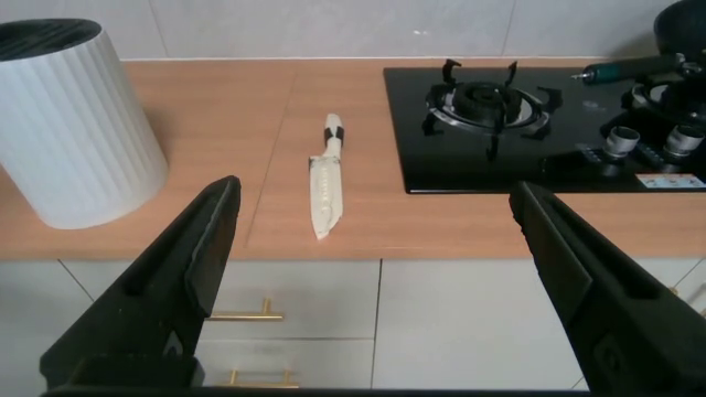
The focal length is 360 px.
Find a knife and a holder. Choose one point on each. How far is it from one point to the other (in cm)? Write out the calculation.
Knife: at (328, 191), depth ~ 44.7 cm
Holder: at (72, 127), depth ~ 35.2 cm
Offset in the image plane ~ 25.5 cm
Depth offset = 44.7 - 35.2 = 9.5 cm
Total distance = sqrt(offset in the image plane**2 + depth offset**2) = sqrt(25.5**2 + 9.5**2) = 27.2 cm
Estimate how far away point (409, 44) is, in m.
0.81
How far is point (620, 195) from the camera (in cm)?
46.8
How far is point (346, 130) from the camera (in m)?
0.58
